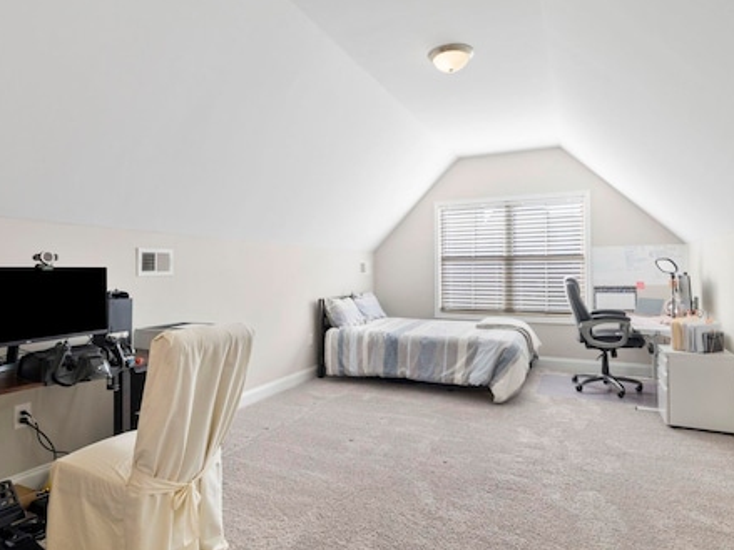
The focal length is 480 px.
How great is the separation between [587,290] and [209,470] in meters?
4.89

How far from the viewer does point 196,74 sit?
252 cm

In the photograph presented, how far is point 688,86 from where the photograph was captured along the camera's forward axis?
7.65 feet

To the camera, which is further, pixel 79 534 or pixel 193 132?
pixel 193 132

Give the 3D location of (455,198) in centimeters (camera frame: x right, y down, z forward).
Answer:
(114, -100, 625)

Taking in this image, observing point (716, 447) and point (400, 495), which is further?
point (716, 447)

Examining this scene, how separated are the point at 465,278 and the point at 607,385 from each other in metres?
2.08

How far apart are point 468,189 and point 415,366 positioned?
2562mm

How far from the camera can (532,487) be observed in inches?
107

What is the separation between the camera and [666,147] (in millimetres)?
3238

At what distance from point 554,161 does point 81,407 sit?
5.33m

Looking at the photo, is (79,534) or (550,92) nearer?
(79,534)

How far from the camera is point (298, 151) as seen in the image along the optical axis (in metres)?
3.66

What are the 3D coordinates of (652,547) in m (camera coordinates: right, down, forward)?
(1.23, 1.17, 2.15)

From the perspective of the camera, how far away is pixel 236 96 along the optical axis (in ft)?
9.17

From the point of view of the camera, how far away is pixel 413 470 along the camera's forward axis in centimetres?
292

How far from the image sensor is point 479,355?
4.54m

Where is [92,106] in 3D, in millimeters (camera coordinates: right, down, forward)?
(-1341, -826, 2296)

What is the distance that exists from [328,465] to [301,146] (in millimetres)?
2267

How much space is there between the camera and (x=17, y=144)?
2217 mm

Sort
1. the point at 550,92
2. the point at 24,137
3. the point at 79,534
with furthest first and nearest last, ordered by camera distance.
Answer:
1. the point at 550,92
2. the point at 24,137
3. the point at 79,534

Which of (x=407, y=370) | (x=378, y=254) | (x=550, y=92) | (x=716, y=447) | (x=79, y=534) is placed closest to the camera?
(x=79, y=534)

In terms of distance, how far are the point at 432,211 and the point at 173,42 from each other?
446cm
